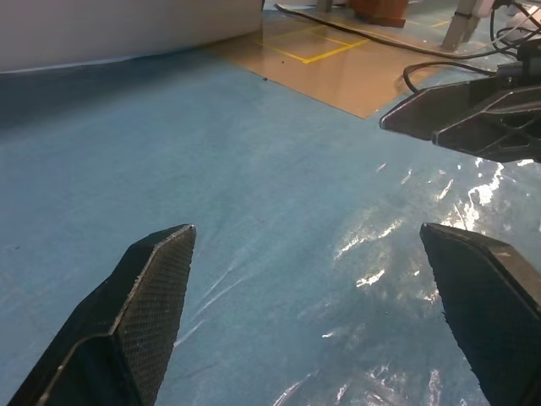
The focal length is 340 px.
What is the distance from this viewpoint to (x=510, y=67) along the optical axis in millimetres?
168

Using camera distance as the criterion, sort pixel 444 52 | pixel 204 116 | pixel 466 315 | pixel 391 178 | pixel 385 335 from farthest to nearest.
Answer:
pixel 444 52 → pixel 204 116 → pixel 391 178 → pixel 385 335 → pixel 466 315

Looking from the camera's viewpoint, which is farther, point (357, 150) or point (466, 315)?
point (357, 150)

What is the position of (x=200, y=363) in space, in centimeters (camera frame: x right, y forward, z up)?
(-3.5, 16.1, -7.7)

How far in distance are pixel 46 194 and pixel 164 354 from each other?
220 millimetres

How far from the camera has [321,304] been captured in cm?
19.1

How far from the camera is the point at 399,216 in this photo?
0.257 metres

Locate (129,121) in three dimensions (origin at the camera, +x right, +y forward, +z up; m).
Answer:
(-0.142, 0.331, 0.083)

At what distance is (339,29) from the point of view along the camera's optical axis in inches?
27.10

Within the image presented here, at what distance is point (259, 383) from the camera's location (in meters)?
0.155

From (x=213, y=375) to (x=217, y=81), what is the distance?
35.9cm

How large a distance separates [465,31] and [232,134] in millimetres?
567

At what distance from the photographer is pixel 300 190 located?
26.9 cm

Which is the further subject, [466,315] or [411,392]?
[411,392]

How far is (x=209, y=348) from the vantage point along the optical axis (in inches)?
6.56

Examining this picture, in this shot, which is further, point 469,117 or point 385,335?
point 385,335

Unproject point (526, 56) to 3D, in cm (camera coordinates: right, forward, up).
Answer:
(12.4, 16.0, 7.2)

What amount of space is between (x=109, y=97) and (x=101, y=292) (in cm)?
36.3

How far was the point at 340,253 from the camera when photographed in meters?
0.223

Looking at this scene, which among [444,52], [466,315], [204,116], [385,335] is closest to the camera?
[466,315]

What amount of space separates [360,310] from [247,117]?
23.8 cm

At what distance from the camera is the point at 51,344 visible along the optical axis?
0.057m

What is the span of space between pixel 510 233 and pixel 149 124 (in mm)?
330
